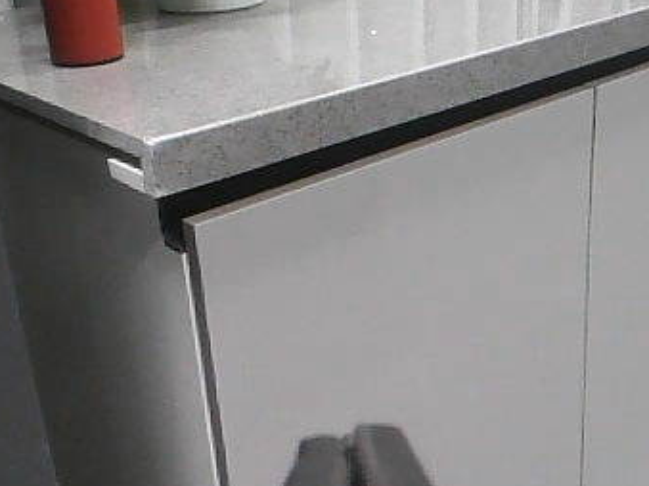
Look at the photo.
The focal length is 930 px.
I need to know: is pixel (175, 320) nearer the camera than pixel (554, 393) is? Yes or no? yes
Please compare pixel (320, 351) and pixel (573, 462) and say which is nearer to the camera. pixel (320, 351)
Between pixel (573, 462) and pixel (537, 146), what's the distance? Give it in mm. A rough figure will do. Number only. 410
